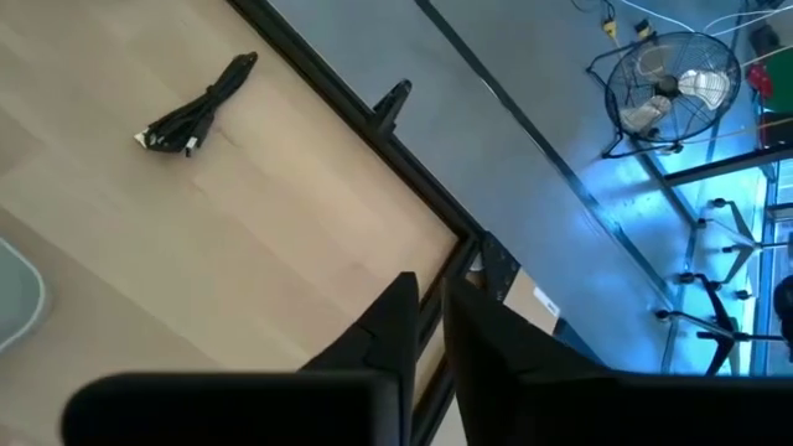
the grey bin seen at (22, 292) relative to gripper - Left 19.9 cm, down 5.0 cm, forward 8.1 cm.
